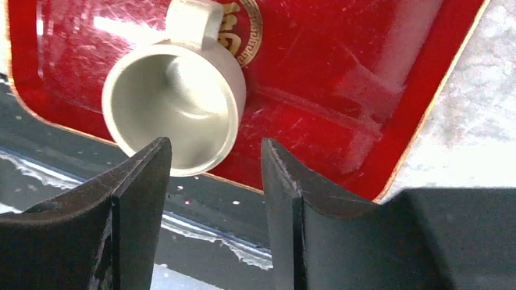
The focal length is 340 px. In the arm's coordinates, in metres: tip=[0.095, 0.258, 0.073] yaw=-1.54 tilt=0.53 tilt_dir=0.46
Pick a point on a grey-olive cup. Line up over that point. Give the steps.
Grey-olive cup: pixel (173, 117)
Spot straight below the gripper: (223, 130)
Gap right in the image ≈ -0.037 m
Gap up in the image ≈ -0.010 m (measured parallel to the ground, though from here the point appears above the landing spot)
Image right, in the arm's axes = (cos(yaw), sin(yaw)) = (cos(-1.54), sin(-1.54)) = (0.031, -1.000)
Image up, in the arm's axes = (-sin(yaw), cos(yaw)) = (1.000, 0.031)
Move = gap right × image right + gap up × image up = -0.037 × (0.031, -1.000) + (-0.010) × (1.000, 0.031) = (-0.011, 0.037) m
Goal = tip + move = (0.095, 0.258) + (-0.011, 0.037) = (0.084, 0.295) m
Length of the move = √((-0.011)² + 0.037²) = 0.039 m
Lined up to begin with (within 0.02 m)? 0.039 ≥ 0.02, so no
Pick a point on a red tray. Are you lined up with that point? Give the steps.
Red tray: pixel (375, 33)
Spot straight below the gripper: (223, 130)
Gap right in the image ≈ 0.069 m
Gap up in the image ≈ 0.040 m
Image right, in the arm's axes = (cos(yaw), sin(yaw)) = (cos(-1.54), sin(-1.54)) = (0.031, -1.000)
Image up, in the arm's axes = (-sin(yaw), cos(yaw)) = (1.000, 0.031)
Move = gap right × image right + gap up × image up = 0.069 × (0.031, -1.000) + 0.040 × (1.000, 0.031) = (0.042, -0.068) m
Goal = tip + move = (0.095, 0.258) + (0.042, -0.068) = (0.137, 0.190) m
Length of the move = √(0.042² + (-0.068)²) = 0.080 m
Lined up (within 0.02 m)? 0.080 ≥ 0.02, so no
